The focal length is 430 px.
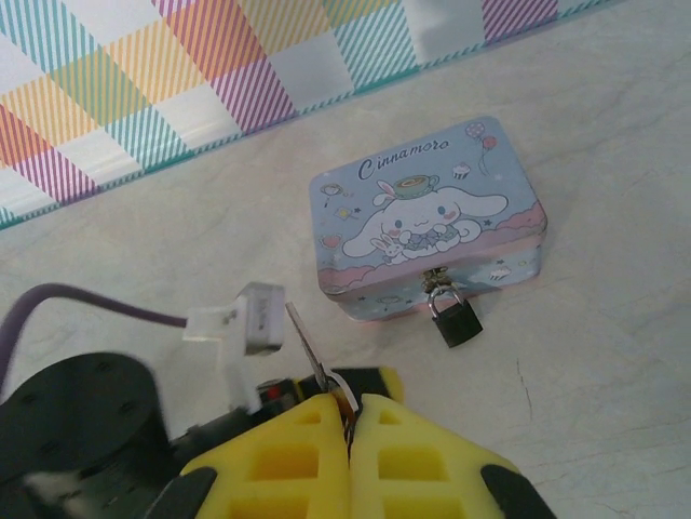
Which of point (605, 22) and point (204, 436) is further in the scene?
point (605, 22)

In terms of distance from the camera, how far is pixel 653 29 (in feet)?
1.451

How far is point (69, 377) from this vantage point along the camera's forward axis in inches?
6.89

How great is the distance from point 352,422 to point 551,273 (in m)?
0.325

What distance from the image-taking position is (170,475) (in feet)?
0.591

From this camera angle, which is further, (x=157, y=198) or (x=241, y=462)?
(x=157, y=198)

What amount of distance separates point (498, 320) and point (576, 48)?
0.336m

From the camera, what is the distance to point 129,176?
0.666 metres

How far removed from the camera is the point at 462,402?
326 mm

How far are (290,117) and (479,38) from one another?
268 mm

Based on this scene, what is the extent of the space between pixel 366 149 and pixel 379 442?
0.460m

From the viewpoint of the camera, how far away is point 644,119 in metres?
0.394

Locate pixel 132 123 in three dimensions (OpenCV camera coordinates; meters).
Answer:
(-0.292, -0.193, 0.592)

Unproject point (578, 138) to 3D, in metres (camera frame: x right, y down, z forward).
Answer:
(0.230, -0.118, 0.408)

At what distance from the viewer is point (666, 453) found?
26.9cm

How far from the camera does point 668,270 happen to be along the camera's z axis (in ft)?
1.055

